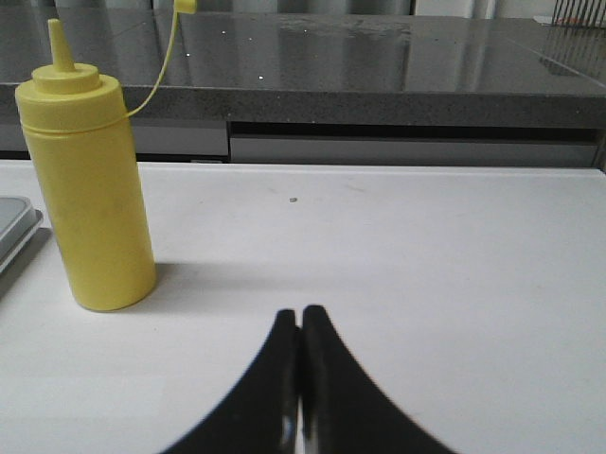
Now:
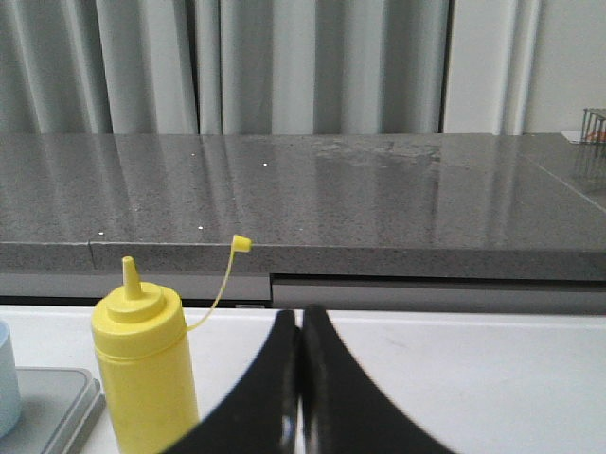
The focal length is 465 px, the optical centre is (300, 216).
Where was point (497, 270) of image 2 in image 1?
[461, 118]
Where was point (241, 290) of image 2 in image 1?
[197, 144]
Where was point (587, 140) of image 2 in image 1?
[558, 23]
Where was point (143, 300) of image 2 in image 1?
[76, 73]
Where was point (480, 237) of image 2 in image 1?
[447, 85]
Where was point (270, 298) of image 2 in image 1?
[228, 153]
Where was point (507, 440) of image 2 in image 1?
[461, 258]
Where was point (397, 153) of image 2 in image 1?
[366, 28]
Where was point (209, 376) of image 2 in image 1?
[163, 214]
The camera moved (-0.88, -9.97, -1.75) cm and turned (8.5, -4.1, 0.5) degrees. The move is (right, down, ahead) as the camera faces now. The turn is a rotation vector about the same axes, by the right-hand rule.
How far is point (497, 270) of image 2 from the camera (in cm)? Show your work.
In image 1: (461, 118)
Lens distortion: small
With the camera's turn undone = (461, 118) rotated by (-8.5, 4.1, -0.5) degrees = (495, 185)
Parallax in y = 185 - 270 = -85 px
Pixels from centre = 185 - 216 = -31 px
Depth = (focal length × move down - pixels from centre × move ahead) / parallax = (465 × (-9.97) - (-31) × (-1.75)) / (-85) = (-4636.05 - 54.25) / (-85) = -4690.3 / (-85) = 55.2 cm
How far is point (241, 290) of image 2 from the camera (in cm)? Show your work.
In image 1: (197, 144)
Lens distortion: small
With the camera's turn undone = (197, 144) rotated by (-8.5, 4.1, -0.5) degrees = (232, 215)
Parallax in y = 215 - 290 = -75 px
Pixels from centre = 215 - 216 = -1 px
Depth = (focal length × move down - pixels from centre × move ahead) / parallax = (465 × (-9.97) - (-1) × (-1.75)) / (-75) = (-4636.05 - 1.75) / (-75) = -4637.8 / (-75) = 61.8 cm
